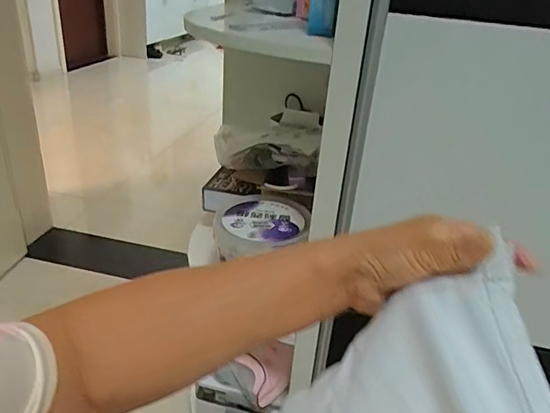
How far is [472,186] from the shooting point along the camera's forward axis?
0.712m

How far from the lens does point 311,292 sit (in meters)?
0.346

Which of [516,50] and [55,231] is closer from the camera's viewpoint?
[516,50]

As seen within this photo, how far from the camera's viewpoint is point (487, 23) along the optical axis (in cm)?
57.0

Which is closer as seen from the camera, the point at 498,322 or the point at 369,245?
the point at 498,322

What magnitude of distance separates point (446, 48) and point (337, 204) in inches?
10.06

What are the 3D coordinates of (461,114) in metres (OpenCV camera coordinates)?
(0.258, -0.127, 0.651)

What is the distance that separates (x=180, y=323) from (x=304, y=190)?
2.025 ft

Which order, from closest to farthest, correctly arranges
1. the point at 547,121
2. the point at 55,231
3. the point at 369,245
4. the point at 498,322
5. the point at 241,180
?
the point at 498,322 → the point at 369,245 → the point at 547,121 → the point at 241,180 → the point at 55,231

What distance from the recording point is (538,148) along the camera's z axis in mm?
677

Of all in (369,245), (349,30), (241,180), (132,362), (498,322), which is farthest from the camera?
(241,180)

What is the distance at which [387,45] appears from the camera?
0.580 m

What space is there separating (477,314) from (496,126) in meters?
0.451

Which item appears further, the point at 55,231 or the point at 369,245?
the point at 55,231

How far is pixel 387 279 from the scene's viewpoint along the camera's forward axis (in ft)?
1.110

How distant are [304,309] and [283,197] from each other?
583 millimetres

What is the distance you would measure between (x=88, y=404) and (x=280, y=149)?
2.352ft

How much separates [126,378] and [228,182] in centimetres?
71.2

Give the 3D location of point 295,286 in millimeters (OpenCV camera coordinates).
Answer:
(15, 58, 345)

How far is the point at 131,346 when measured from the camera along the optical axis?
31.6 centimetres

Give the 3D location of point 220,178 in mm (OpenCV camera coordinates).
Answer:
(-120, -62, 1044)

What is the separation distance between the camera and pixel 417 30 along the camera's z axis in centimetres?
57.0

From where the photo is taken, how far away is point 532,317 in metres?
0.774
